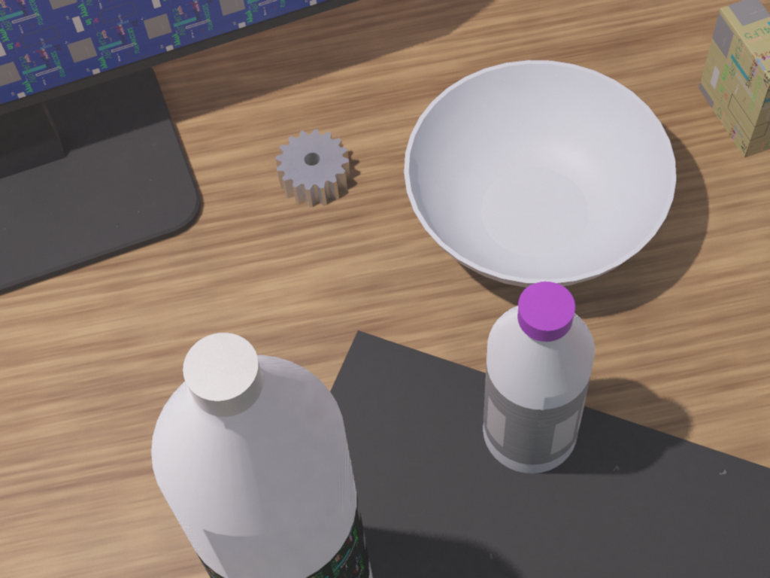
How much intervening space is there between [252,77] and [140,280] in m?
0.190

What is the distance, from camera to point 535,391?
0.704 metres

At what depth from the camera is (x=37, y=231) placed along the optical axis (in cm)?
90.2

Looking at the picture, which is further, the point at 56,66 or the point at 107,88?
the point at 107,88

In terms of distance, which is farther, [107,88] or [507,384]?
[107,88]

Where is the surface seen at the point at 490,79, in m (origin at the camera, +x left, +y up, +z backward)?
(-0.075, 0.148, -0.896)

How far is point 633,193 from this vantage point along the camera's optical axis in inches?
34.63

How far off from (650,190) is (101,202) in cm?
38.8

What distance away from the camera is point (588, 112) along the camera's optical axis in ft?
2.961

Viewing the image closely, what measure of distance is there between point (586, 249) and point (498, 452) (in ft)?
0.546

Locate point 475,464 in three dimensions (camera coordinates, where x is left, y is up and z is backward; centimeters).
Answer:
(-5.8, -11.2, -81.1)

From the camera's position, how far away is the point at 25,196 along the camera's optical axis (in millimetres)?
918

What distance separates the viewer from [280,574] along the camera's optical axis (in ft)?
1.986

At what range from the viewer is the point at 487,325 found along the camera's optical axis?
860mm

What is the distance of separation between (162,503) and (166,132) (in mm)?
285

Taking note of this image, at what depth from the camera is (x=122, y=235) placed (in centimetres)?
89.7

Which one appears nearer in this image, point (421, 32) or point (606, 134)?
point (606, 134)
